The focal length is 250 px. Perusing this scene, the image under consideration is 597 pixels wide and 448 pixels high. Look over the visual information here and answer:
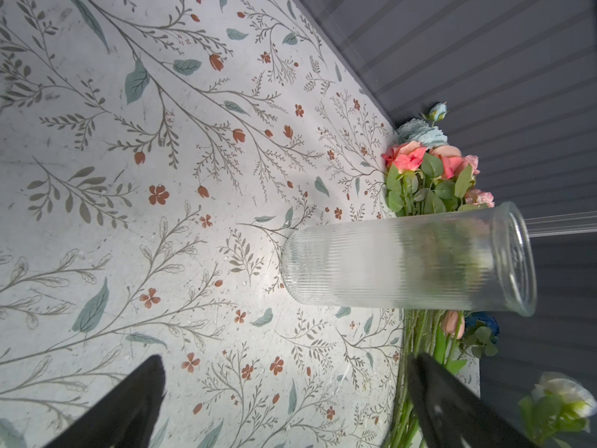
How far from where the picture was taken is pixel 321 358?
0.31 metres

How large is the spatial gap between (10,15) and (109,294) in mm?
188

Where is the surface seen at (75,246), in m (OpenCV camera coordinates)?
(-0.156, 0.015, 0.168)

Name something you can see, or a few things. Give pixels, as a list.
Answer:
- clear ribbed glass vase (394, 263)

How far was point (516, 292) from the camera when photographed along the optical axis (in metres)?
0.15

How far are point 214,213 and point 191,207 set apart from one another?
22 millimetres

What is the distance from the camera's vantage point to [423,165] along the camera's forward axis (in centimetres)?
47.9

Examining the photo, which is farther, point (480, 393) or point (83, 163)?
point (480, 393)

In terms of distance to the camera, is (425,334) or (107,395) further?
(425,334)

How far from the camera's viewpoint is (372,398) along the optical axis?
14.23 inches

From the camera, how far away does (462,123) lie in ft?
1.73

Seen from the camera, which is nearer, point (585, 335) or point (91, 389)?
point (91, 389)

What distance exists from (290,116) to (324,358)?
0.946ft

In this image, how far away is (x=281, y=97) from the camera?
12.53 inches

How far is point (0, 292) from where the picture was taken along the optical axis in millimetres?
143

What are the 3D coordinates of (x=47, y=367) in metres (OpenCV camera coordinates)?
(-0.159, 0.085, 0.152)

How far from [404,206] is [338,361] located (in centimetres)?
28.5

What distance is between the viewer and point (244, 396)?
0.773 ft
